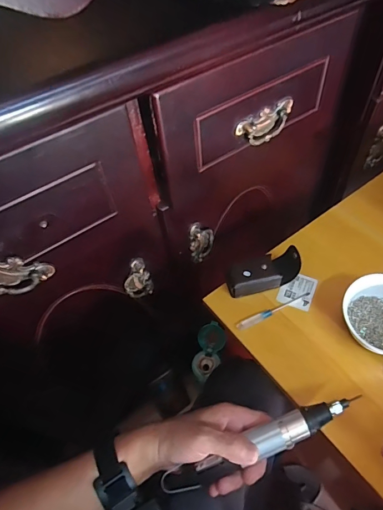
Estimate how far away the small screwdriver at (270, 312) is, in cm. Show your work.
Opposite edges: (236, 327), (309, 294)
Actual span across the view ≈ 11.5 cm
Span in the image = sqrt((309 - 236)^2 + (327 - 294)^2) = 80 px
Focal length ≈ 370 px
Depth = focal length * actual span / span in the image = 370 * 11.5 / 80 = 53.2 cm
